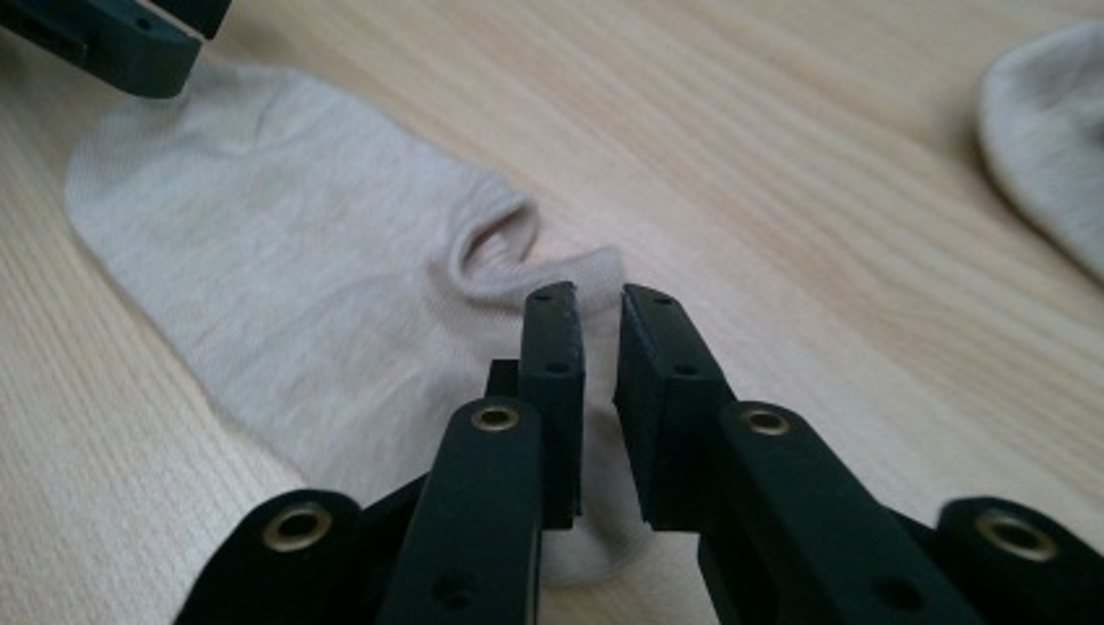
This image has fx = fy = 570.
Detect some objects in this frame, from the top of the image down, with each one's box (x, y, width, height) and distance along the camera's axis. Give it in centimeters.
1. beige sock: [979, 21, 125, 260]; 15.6 cm
2. beige sock: [68, 65, 578, 518]; 13.2 cm

